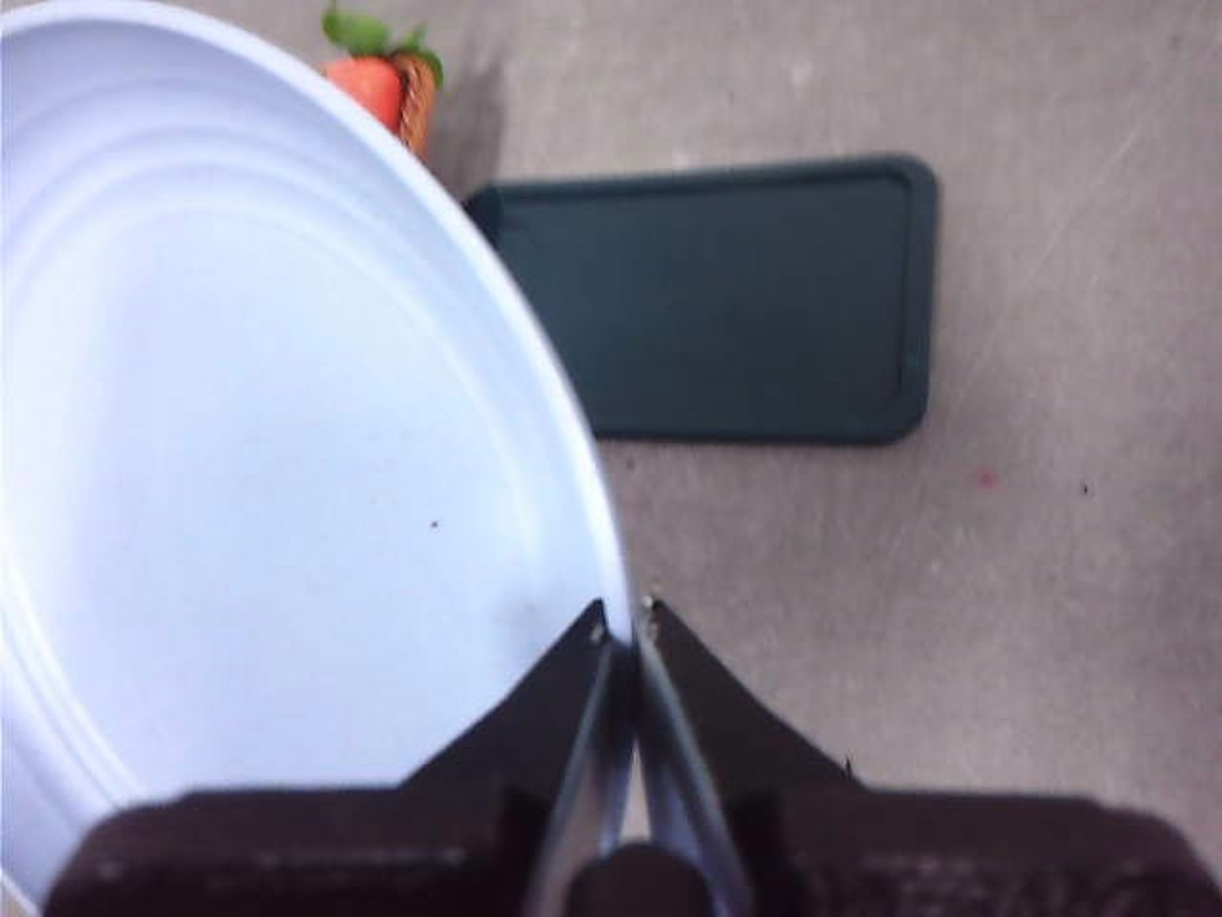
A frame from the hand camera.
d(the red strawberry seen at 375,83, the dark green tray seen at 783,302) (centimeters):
24.8
